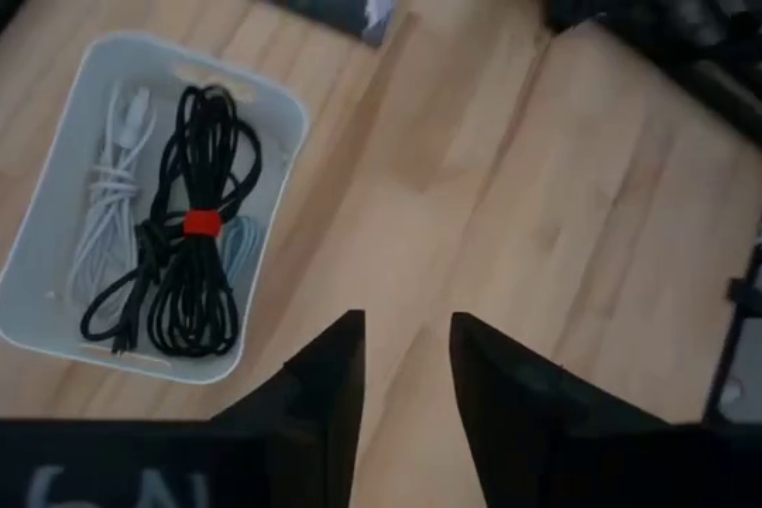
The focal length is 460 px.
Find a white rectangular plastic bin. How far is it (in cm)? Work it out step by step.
Location: (133, 58)
Endpoints: (103, 364), (210, 58)
Size in the image = sqrt((210 - 103)**2 + (364 - 58)**2) = 324 px
Physical size ~ 21.1 cm
Distance = focal length * physical size / size in the image = 460 * 21.1 / 324 = 30.0 cm
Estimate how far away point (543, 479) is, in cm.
6.4
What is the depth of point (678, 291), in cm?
48.7
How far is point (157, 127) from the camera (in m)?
0.332
